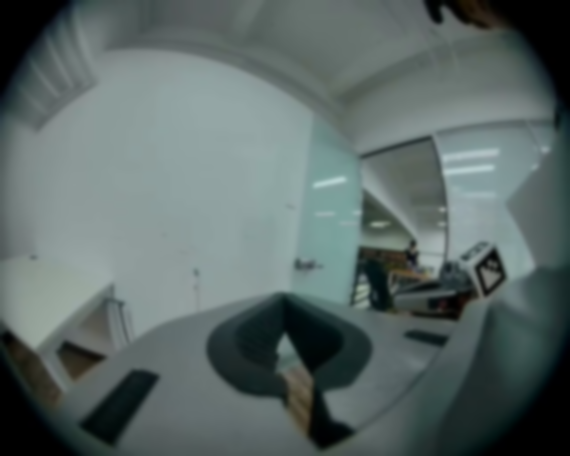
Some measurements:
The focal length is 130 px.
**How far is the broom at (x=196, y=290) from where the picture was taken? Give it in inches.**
26.9 in.

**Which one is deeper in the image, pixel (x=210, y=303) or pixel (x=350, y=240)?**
Pixel (x=350, y=240).

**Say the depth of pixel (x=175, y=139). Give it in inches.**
23.3 in.

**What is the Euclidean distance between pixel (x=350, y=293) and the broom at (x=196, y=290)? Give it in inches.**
60.6 in.

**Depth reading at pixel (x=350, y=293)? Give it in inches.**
55.1 in.

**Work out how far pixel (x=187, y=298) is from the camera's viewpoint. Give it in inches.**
25.7 in.

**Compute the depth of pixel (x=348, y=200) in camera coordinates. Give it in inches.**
52.1 in.

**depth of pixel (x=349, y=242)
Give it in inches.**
52.7 in.

